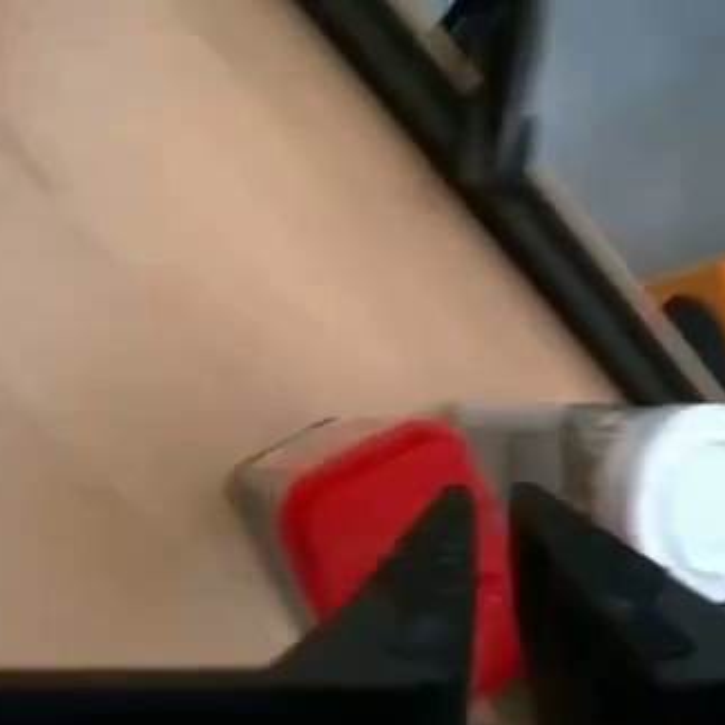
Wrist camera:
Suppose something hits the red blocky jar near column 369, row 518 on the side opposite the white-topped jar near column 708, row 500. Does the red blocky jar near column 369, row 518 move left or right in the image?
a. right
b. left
a
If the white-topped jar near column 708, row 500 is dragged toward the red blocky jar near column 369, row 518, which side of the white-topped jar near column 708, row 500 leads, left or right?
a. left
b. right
a
